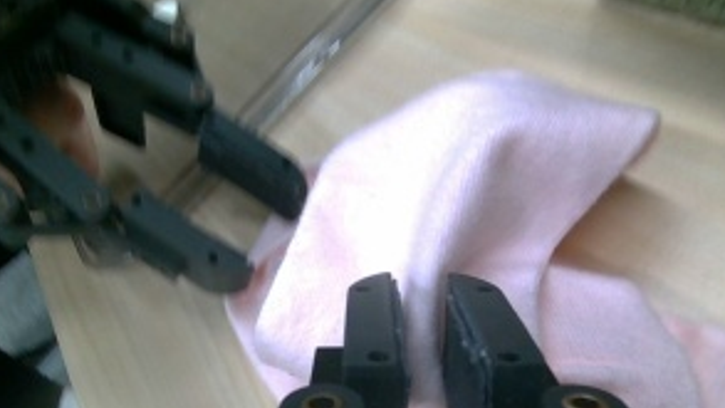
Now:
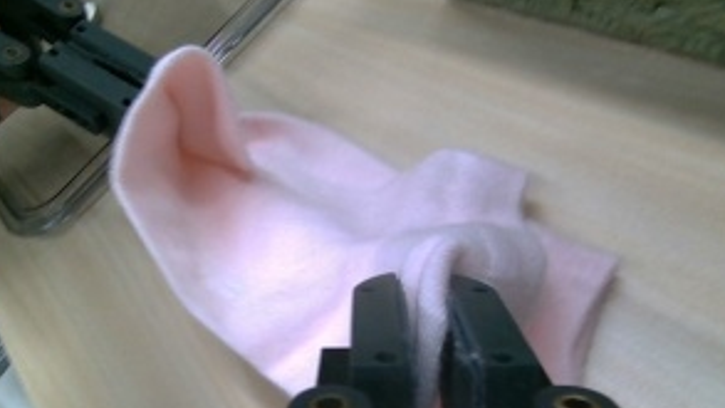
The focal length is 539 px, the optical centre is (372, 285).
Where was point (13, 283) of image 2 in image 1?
[87, 316]
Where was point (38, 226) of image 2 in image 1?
[112, 256]
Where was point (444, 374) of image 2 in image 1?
on the gripper
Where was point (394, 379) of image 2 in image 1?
on the gripper
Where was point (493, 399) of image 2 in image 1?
on the gripper
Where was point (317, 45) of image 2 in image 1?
[428, 56]
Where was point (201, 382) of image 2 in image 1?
out of view
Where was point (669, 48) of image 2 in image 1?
out of view
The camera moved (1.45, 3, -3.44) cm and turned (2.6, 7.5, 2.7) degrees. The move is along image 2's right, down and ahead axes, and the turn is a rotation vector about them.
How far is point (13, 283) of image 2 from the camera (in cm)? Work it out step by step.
In image 1: (87, 316)
Lens distortion: small
Corrected for the turn = (87, 316) rotated by (-2.6, -7.5, -2.7) degrees = (-10, 361)
Disparity in y = 361 - 283 = 78 px
Pixels from centre = 361 - 285 = 76 px
Depth = (focal length * move down - pixels from centre * move ahead) / disparity = (539 * 3 - 76 * (-3.44)) / 78 = (1617 - (-261.44)) / 78 = 1878.44 / 78 = 24.1 cm
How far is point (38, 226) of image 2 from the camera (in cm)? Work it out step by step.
In image 1: (112, 256)
Lens distortion: small
Corrected for the turn = (112, 256) rotated by (-2.6, -7.5, -2.7) degrees = (18, 294)
Disparity in y = 294 - 226 = 68 px
Pixels from centre = 294 - 285 = 9 px
Depth = (focal length * move down - pixels from centre * move ahead) / disparity = (539 * 3 - 9 * (-3.44)) / 68 = (1617 - (-30.96)) / 68 = 1647.96 / 68 = 24.2 cm
